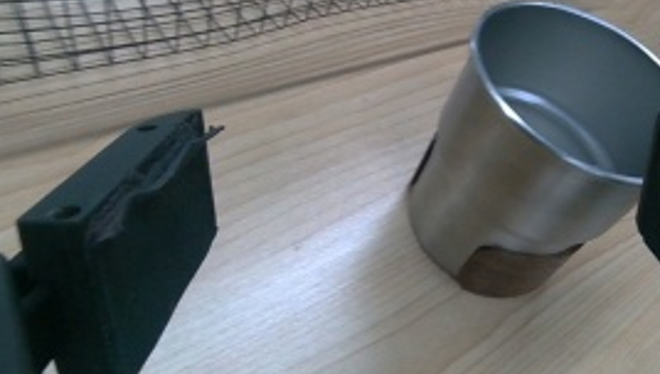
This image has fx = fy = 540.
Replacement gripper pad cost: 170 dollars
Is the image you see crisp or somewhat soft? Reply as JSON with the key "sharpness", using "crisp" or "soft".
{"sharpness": "soft"}
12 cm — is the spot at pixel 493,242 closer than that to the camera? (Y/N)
N
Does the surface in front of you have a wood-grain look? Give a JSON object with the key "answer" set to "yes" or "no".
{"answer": "yes"}
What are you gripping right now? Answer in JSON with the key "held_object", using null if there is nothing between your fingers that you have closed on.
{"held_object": null}
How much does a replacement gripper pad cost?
A replacement gripper pad costs 170 dollars.
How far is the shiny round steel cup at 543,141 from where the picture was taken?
Around 13.4 cm
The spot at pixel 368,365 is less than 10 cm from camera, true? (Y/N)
N
